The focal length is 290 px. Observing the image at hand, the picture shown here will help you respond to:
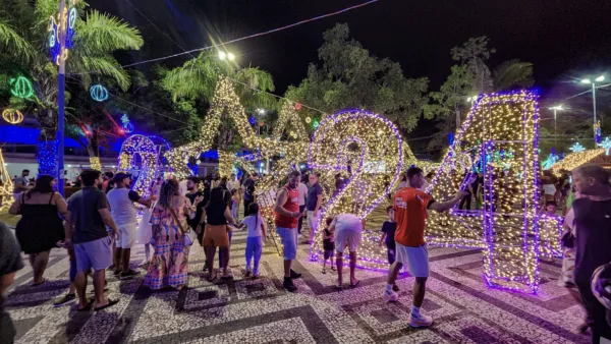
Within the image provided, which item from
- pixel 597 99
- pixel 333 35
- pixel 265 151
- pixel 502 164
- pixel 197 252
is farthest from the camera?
pixel 597 99

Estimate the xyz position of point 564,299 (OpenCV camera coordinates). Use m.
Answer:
(3.50, 1.73, 3.98)

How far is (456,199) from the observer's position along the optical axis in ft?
10.1

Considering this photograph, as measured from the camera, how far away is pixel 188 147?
385 inches

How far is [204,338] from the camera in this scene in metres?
3.09

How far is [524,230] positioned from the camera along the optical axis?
4391 mm

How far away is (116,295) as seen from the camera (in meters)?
4.19

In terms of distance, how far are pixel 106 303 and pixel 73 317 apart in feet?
1.12

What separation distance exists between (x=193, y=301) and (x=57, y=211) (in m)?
2.45

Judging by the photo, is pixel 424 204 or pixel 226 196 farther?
pixel 226 196

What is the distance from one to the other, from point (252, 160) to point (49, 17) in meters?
8.17

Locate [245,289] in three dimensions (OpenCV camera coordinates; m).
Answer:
(-0.89, 1.77, 4.43)

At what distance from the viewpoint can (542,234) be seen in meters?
7.34

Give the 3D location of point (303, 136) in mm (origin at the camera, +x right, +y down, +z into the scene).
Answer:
(-72, -1650, 13852)

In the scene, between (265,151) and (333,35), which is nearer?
(265,151)

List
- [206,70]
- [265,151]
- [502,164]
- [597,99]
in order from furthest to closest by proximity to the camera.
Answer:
1. [597,99]
2. [206,70]
3. [265,151]
4. [502,164]

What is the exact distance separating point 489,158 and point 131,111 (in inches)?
717

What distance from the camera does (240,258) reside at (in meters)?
6.12

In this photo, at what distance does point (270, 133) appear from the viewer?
25.3 m

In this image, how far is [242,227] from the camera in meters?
4.83

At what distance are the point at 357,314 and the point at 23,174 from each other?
1616cm

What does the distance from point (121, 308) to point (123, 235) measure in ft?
4.56

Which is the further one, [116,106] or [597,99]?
[597,99]
